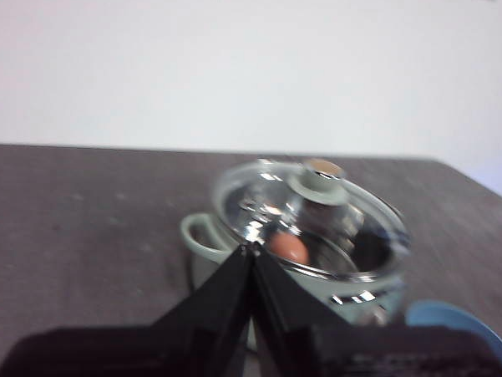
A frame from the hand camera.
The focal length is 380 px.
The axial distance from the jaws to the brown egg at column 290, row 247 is 28.5 centimeters.
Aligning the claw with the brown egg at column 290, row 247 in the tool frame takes 4.9 centimeters to the right and 16.9 centimeters down.
